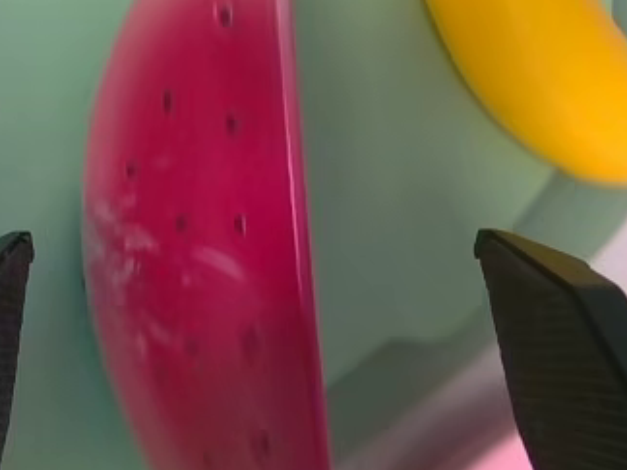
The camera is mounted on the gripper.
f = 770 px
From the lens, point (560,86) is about 7.9 in away.
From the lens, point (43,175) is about 6.3 in away.
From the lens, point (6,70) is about 6.1 in away.
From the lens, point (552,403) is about 4.2 in away.
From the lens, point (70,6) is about 6.4 in away.
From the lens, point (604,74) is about 7.9 in away.
